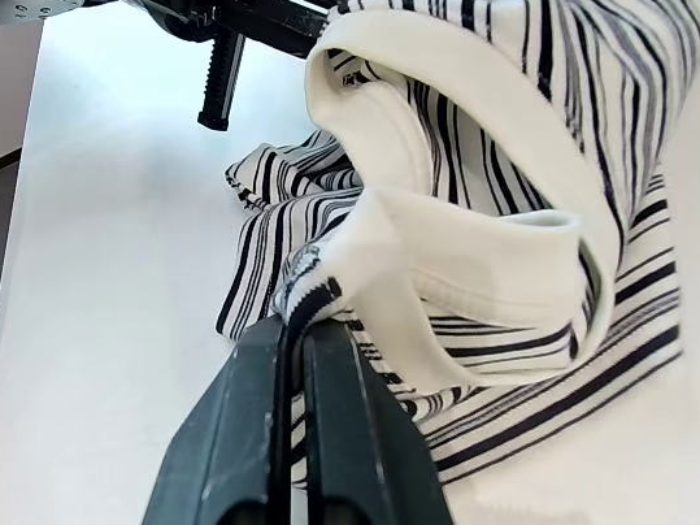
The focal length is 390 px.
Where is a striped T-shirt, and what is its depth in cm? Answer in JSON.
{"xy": [440, 152], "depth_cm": 12.4}
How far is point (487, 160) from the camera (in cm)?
11.9
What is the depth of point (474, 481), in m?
0.130
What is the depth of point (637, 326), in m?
0.130
